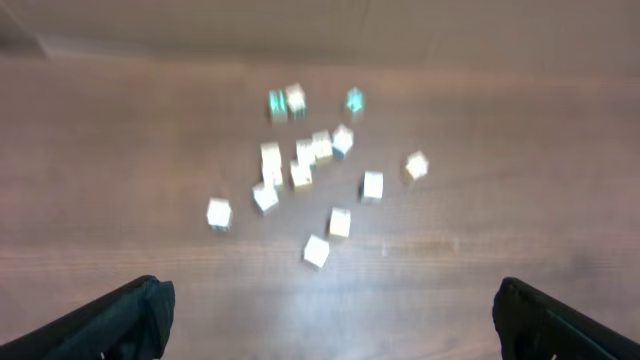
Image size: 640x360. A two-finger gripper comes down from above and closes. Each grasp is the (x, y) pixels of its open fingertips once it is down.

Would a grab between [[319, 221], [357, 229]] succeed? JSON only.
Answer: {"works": true}

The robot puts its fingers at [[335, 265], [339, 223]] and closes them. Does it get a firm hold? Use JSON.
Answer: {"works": false, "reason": "finger_hits_object"}

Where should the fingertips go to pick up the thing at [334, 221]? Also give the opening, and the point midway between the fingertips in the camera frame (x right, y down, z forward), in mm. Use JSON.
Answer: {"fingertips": [[323, 222], [353, 228]], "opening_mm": 50, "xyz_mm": [28, 72, 521]}

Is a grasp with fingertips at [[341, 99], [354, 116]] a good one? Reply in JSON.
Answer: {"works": true}

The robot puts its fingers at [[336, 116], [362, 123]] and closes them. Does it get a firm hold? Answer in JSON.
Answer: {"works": false, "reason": "misses"}

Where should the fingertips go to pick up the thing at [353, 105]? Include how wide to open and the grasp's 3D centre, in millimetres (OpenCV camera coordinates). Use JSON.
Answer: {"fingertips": [[340, 101], [365, 109]], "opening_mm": 50, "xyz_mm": [60, -141, 610]}

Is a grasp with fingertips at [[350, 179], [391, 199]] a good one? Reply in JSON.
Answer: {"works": true}

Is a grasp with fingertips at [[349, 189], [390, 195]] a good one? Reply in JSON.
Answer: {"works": true}

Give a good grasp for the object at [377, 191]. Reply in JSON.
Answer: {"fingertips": [[354, 188], [383, 191]]}

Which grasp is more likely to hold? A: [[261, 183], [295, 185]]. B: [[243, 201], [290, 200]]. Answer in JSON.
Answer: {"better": "B", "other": "blocked"}

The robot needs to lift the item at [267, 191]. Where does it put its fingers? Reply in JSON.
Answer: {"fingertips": [[253, 185], [284, 182]]}

